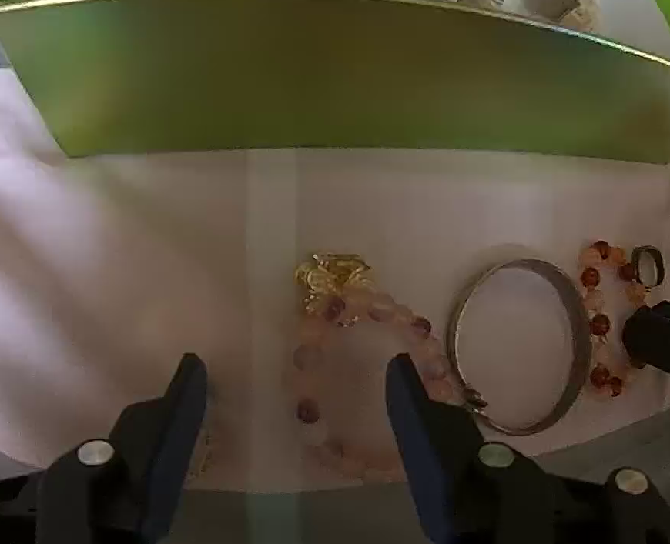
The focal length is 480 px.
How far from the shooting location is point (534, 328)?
15.8cm

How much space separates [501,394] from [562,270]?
0.173 ft

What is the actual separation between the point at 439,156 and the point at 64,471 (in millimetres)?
147

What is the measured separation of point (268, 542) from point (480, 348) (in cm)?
9.0

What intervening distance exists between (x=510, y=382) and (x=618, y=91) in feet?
0.338

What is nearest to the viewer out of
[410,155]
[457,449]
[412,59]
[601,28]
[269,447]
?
[457,449]

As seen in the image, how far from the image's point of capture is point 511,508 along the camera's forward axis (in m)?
0.066

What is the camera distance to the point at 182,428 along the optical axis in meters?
0.090

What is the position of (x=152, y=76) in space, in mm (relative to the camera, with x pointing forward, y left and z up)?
(99, 42, 46)

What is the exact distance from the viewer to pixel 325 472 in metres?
0.130

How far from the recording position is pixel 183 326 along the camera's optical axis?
129 millimetres

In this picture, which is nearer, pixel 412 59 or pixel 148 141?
pixel 412 59

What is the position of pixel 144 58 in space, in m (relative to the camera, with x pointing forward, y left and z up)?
(0.092, 0.042, 0.048)

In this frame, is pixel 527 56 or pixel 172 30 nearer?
pixel 172 30

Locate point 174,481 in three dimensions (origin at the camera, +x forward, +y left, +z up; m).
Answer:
(0.080, 0.029, -0.040)

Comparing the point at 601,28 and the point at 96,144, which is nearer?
the point at 96,144

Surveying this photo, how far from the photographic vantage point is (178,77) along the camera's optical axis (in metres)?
0.102

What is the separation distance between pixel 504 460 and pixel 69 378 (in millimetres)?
112

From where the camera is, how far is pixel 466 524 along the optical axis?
0.221 feet

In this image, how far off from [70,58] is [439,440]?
112 mm

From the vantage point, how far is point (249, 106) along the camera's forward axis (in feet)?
0.396

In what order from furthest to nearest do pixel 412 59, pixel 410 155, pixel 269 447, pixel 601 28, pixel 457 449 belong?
pixel 601 28 > pixel 410 155 > pixel 269 447 > pixel 412 59 > pixel 457 449

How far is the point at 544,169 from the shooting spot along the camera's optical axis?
174 mm
